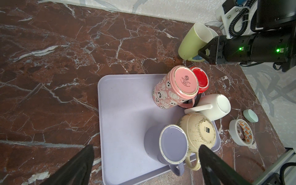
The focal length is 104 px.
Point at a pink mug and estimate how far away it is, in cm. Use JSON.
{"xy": [176, 89], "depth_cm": 23.9}
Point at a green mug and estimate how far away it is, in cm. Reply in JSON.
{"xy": [190, 43], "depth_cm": 35.4}
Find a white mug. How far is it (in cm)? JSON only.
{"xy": [214, 108], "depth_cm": 29.0}
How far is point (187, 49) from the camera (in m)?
0.374
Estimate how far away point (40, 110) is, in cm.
24.0
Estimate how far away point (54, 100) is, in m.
0.256
